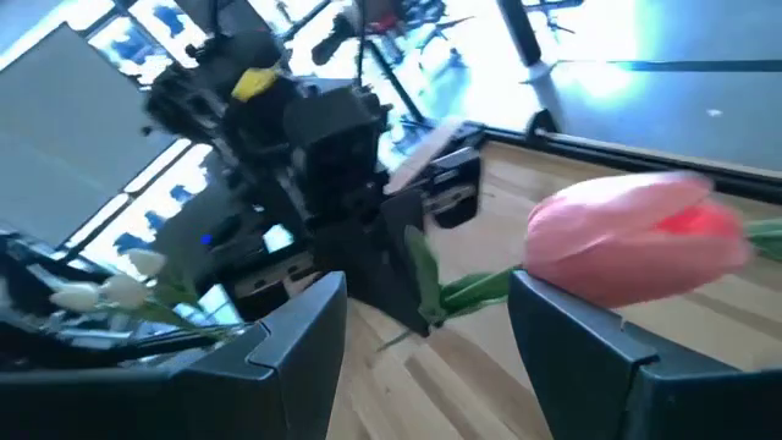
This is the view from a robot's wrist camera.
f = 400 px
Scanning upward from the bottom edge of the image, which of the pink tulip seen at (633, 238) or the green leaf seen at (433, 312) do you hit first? The green leaf
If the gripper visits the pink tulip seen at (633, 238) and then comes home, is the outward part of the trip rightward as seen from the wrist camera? Yes
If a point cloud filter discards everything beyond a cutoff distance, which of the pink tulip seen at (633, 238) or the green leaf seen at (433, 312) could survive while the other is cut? The pink tulip
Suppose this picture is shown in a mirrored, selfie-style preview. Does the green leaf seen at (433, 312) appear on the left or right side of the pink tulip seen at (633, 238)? Right
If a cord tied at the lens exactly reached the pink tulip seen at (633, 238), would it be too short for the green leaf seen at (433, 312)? Yes
